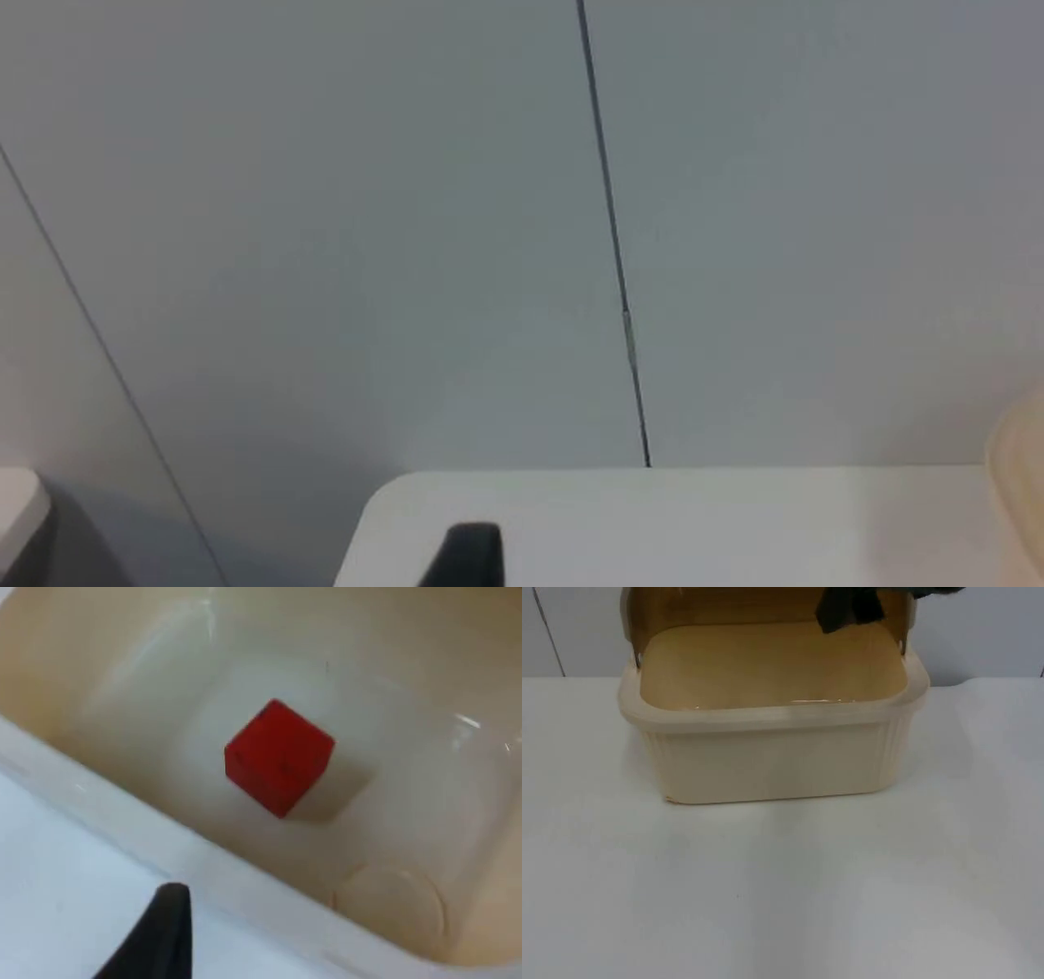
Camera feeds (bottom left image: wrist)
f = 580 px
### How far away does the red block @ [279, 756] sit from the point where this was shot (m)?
Its depth is about 0.355 m.

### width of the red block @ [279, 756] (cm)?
Best guess: 5.9 cm.

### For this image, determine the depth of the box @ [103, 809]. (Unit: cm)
The camera is 25.5 cm from the box @ [103, 809].

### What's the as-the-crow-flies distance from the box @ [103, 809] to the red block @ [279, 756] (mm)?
Estimated: 136 mm.

